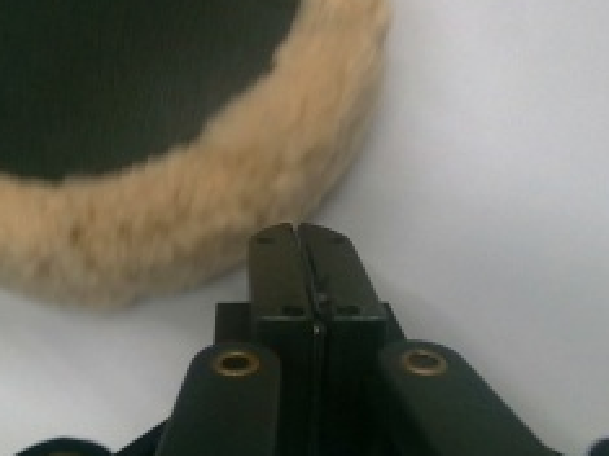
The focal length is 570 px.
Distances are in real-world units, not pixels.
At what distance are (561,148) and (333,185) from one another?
0.055m

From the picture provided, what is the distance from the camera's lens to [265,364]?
6.8 centimetres

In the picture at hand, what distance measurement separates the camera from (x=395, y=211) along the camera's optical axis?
13.2 centimetres

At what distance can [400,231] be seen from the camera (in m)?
0.130

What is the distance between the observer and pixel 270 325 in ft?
0.241

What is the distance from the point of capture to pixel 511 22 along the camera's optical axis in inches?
6.12

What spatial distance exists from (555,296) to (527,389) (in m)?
0.021

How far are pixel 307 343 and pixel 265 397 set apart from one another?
0.014 metres

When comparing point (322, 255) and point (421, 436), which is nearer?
point (421, 436)

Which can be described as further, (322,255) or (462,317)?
(462,317)

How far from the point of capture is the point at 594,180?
0.135 m

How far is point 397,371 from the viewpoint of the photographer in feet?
0.224

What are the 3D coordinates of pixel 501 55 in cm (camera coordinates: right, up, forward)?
(5.0, 4.4, 15.1)

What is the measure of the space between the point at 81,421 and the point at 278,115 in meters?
0.074

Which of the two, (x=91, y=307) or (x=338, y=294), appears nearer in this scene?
(x=338, y=294)

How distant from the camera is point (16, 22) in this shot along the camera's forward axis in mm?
127

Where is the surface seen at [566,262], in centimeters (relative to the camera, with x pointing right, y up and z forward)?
(5.5, -0.8, 12.6)
